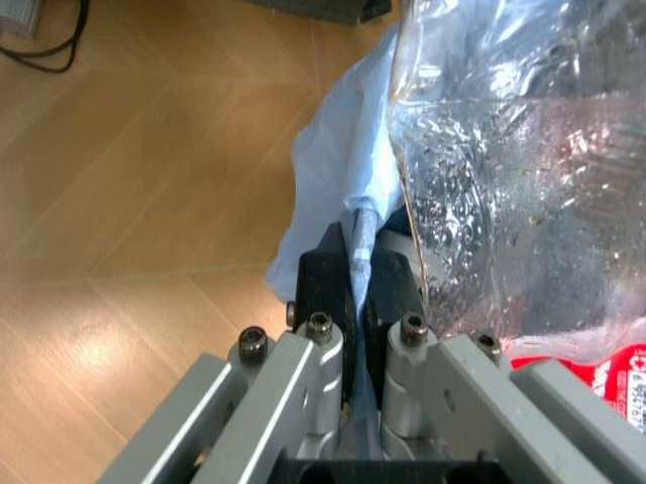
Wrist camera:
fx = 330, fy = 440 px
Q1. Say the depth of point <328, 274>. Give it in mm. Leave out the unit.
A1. 96

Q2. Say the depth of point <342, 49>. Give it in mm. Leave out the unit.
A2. 1039

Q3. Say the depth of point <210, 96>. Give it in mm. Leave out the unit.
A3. 870

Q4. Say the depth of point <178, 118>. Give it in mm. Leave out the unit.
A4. 833

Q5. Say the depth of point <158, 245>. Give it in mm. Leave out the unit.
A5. 771

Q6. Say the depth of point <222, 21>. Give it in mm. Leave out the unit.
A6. 914

